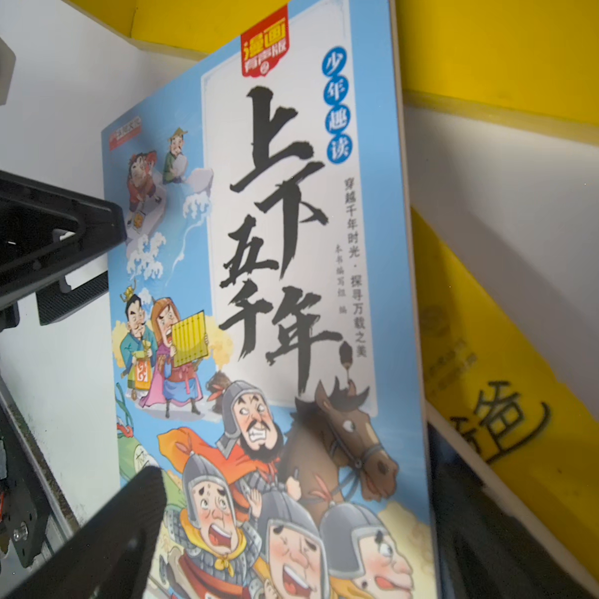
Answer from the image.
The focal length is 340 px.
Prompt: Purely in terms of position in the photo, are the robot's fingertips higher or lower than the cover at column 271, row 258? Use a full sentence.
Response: The robot's fingertips are lower in the photo.

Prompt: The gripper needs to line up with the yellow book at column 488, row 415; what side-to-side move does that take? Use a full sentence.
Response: Seen from the wrist camera, the yellow book at column 488, row 415 is offset from the fingertips by 5.6 centimeters to the right.

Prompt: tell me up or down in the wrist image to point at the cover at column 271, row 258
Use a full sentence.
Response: To point right at the cover at column 271, row 258, the image-frame shift for the gripper is up.

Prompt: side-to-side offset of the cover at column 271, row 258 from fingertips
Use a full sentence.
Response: The arm's lateral step to align the jaws with the cover at column 271, row 258 is 0.9 centimeters to the left.

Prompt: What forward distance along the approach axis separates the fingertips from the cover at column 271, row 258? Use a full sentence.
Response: The along-axis distance from the fingertips to the cover at column 271, row 258 works out to 4.9 centimeters.

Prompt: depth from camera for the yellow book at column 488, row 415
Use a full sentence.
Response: The yellow book at column 488, row 415 is at a depth of 9.7 centimeters.

